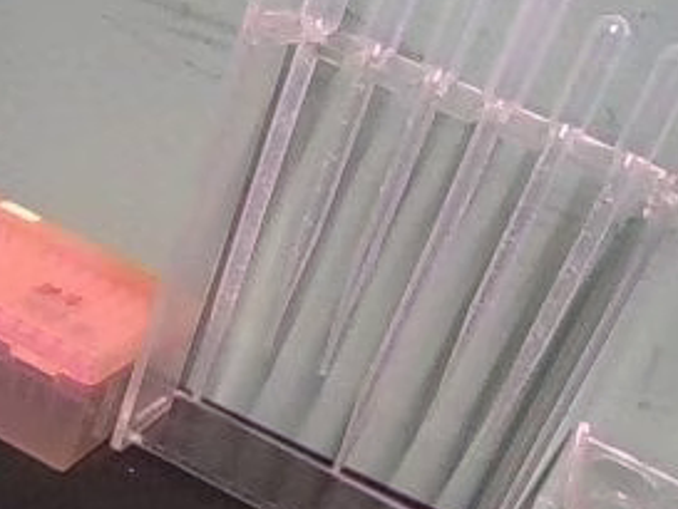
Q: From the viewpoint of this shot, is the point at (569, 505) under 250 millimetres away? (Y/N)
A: N
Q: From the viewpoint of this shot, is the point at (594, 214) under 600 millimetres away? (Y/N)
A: Y
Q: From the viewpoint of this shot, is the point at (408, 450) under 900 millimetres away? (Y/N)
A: Y
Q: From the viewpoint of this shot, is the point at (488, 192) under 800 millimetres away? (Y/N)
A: Y
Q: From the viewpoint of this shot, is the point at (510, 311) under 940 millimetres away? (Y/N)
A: Y
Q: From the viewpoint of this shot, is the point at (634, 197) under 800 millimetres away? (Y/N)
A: Y
